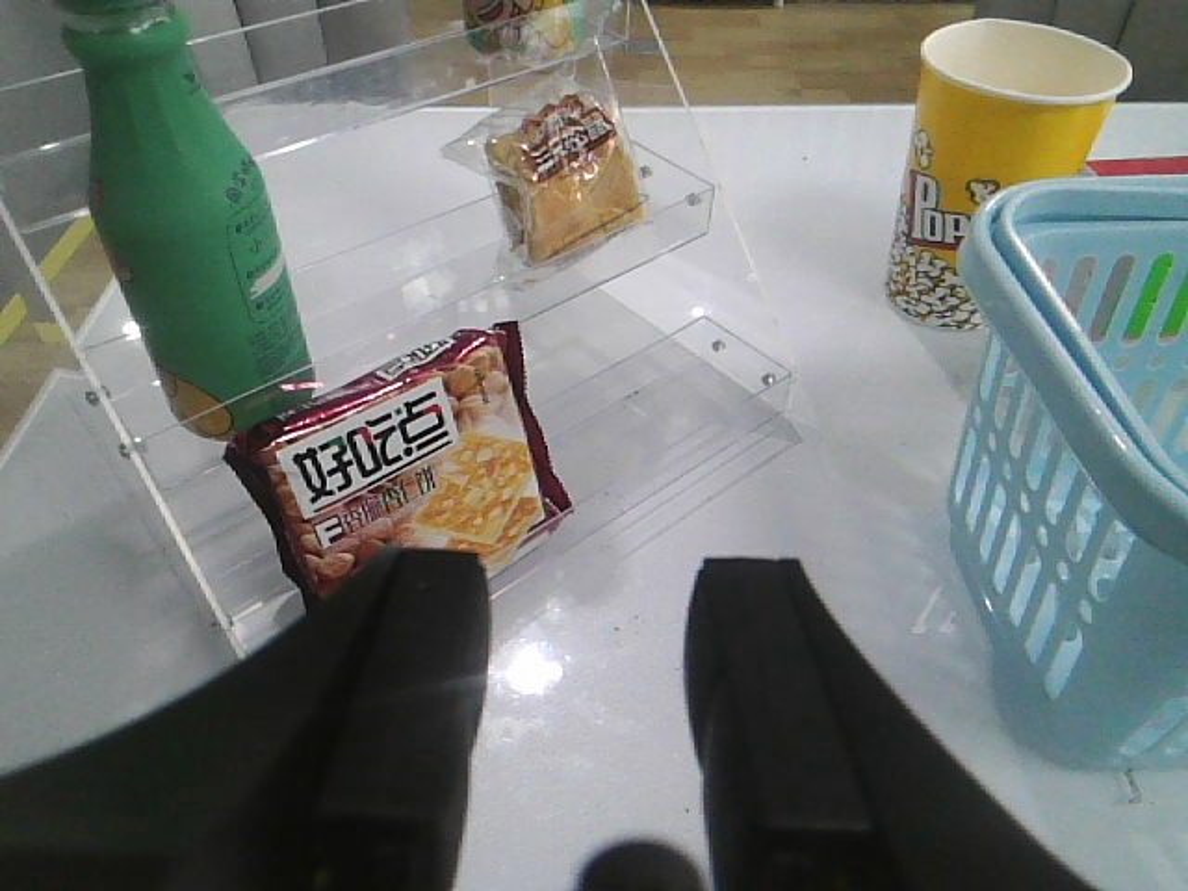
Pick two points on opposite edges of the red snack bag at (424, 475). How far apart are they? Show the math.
Physical span ≈ 13.6 cm
Opposite edges: (279, 545), (536, 422)
Span in the image = √((536 − 279)² + (545 − 422)²) = 285 px
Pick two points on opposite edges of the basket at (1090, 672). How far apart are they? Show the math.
Physical span ≈ 26.0 cm
Opposite edges: (1068, 180), (1068, 761)
Span in the image = 761 − 180 = 581 px
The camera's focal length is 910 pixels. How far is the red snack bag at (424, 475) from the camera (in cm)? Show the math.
Distance from the camera = focal length × physical span / span in the image = 910 × 13.6 / 285 = 43.4 cm
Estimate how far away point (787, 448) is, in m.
0.557
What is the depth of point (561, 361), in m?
0.618
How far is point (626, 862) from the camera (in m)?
0.378
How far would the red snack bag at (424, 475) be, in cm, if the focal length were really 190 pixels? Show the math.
Distance from the camera = focal length × physical span / span in the image = 190 × 13.6 / 285 = 9.1 cm
